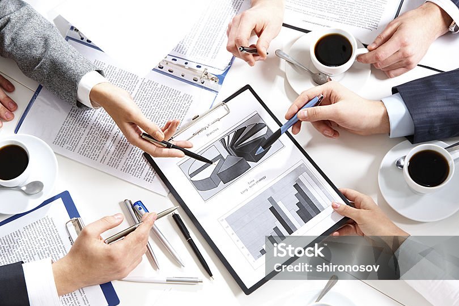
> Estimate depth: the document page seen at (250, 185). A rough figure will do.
Looks like 108 cm.
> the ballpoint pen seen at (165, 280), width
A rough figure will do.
It's about 1 cm across.
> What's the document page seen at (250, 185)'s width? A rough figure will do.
Around 22 cm across.
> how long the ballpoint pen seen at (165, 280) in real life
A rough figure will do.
Somewhere around 14 cm.
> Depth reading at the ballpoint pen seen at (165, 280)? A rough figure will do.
Depth: 105 cm.
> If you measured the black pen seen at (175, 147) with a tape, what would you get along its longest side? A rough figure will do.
14 cm end to end.
